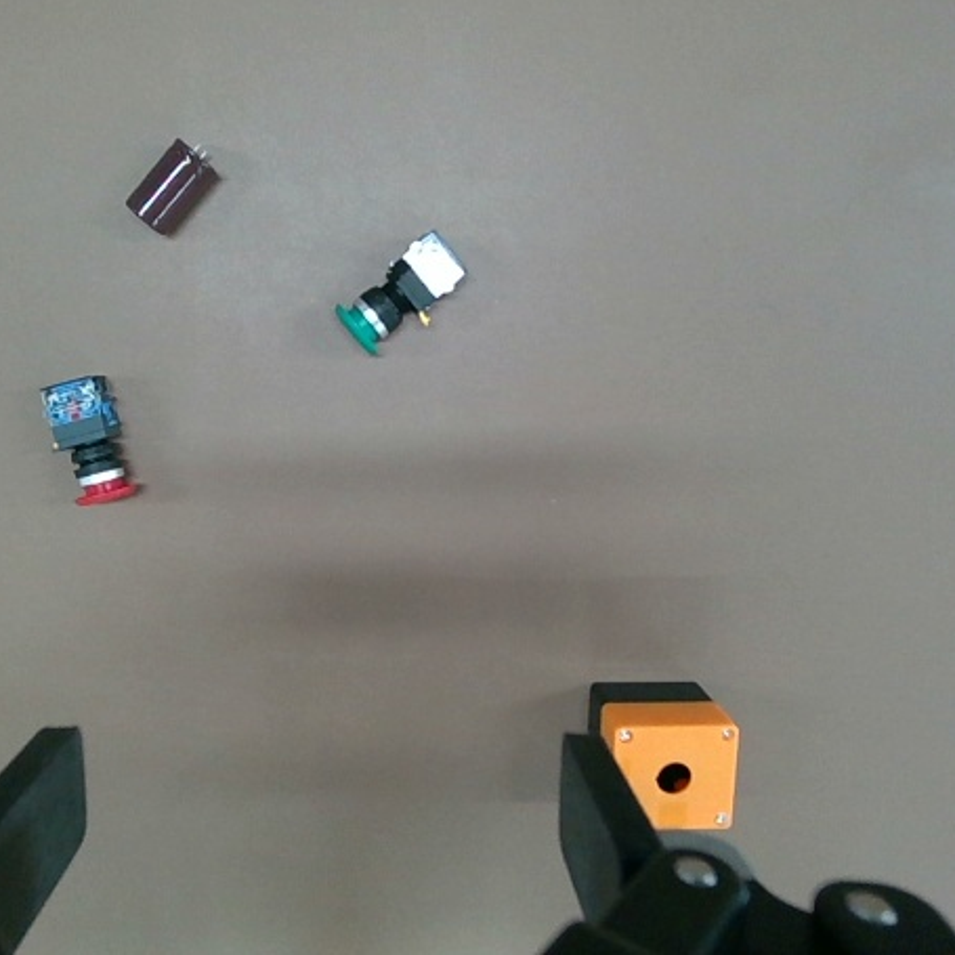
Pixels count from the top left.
hand lateral shift for the orange box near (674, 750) (mm): 196 to the right
Up/down to aim the fingers at the brown capacitor (camera frame): up
the brown capacitor sideways distance from gripper (mm): 104 to the left
remaining TCP advance to the orange box (mm): 323
jaw tips to the brown capacitor forward along the approach axis (mm): 341
Vertical TCP aim correction toward the orange box (wrist cam): down
